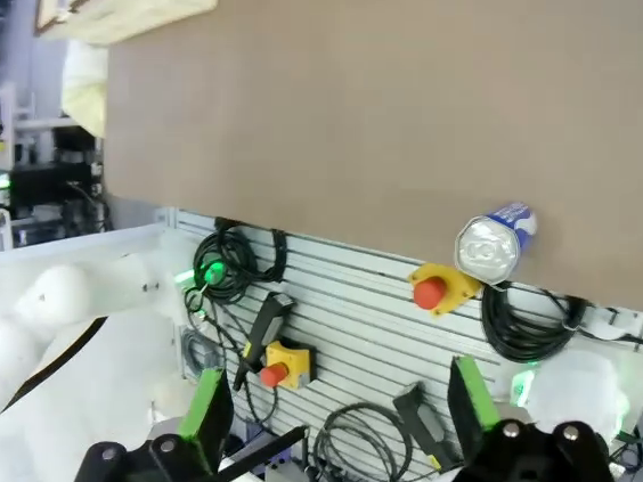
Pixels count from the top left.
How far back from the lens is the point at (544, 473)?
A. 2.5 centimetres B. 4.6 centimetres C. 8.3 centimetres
C.
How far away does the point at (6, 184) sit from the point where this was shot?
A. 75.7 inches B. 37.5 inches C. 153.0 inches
A.
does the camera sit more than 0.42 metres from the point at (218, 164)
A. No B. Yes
B.
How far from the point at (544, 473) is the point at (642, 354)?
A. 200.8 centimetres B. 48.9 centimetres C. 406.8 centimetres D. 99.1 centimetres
B.
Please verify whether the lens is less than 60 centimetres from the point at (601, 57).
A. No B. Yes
B.
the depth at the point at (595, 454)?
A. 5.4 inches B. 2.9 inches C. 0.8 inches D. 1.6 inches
B.
